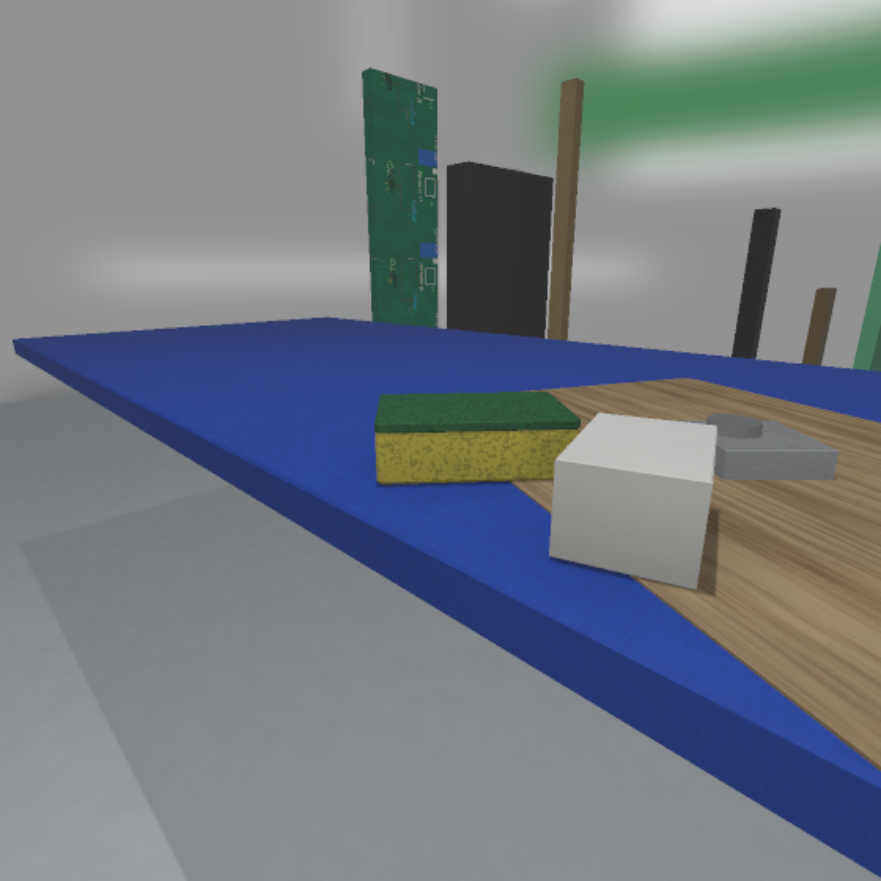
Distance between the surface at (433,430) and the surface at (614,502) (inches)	5 inches
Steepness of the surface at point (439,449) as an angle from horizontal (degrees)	90°
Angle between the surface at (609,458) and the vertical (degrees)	89°
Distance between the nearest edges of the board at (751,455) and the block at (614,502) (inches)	2 inches
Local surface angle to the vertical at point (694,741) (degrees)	0°
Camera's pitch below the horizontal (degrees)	17°
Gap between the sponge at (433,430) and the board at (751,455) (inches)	3 inches
